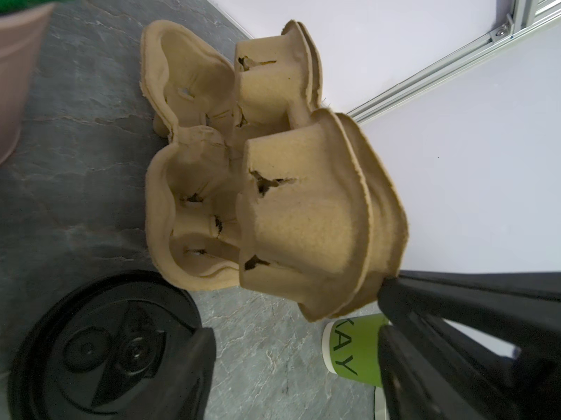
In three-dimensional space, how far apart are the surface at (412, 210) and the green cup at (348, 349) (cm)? I'd say 39.3 centimeters.
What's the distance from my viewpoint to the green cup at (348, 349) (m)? Depth: 0.292 meters.
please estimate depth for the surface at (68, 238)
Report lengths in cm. Close to 15.6 centimeters.
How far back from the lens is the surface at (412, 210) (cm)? About 56.1 centimeters.
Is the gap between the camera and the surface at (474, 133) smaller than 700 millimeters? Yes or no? yes
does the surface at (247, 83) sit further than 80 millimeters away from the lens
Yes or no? yes
